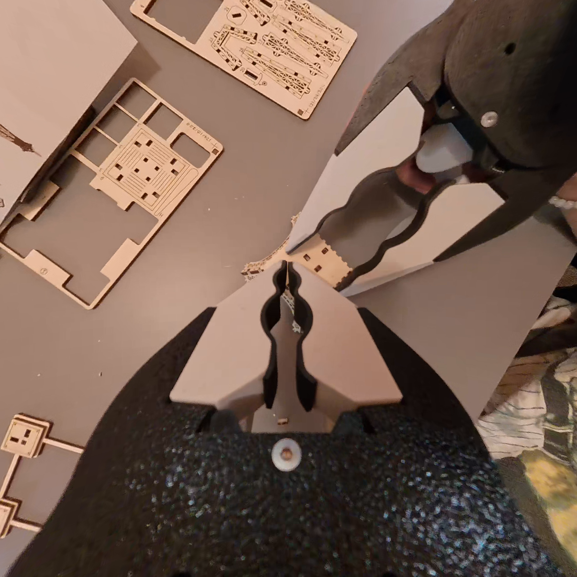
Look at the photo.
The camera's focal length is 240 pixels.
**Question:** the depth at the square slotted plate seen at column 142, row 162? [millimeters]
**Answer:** Roughly 191 mm

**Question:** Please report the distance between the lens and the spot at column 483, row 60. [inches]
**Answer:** Roughly 3.8 in

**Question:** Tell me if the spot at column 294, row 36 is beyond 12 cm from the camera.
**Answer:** Yes

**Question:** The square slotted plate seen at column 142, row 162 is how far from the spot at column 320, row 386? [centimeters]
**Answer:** Roughly 21.7 cm

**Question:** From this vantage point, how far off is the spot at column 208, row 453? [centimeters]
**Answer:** Roughly 5.0 cm

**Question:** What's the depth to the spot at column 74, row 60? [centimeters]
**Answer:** Roughly 16.3 cm

